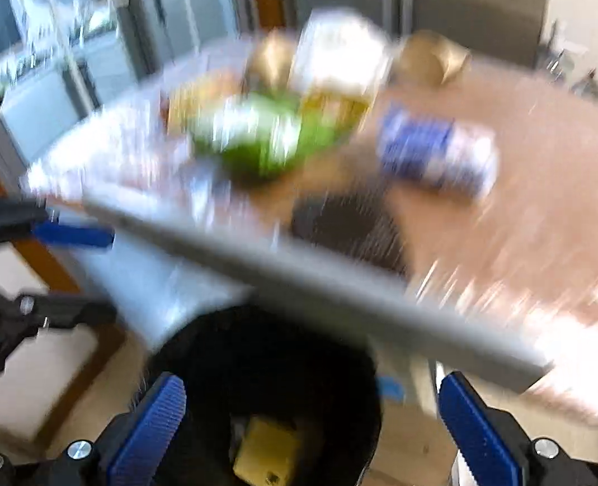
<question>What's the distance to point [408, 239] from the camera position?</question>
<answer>185 mm</answer>
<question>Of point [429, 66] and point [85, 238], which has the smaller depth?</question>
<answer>Point [85, 238]</answer>
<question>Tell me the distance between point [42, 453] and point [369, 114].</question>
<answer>1391 mm</answer>
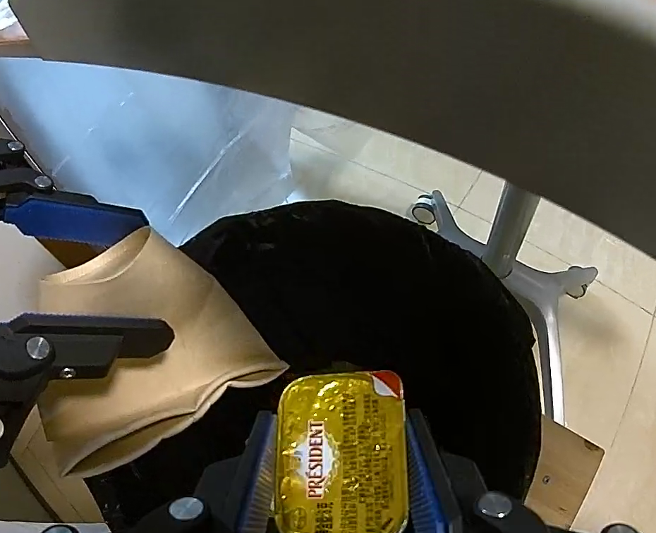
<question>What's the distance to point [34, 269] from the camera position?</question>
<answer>845 mm</answer>
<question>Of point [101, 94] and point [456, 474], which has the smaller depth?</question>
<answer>Point [456, 474]</answer>
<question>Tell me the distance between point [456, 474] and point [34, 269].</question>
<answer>1042 mm</answer>
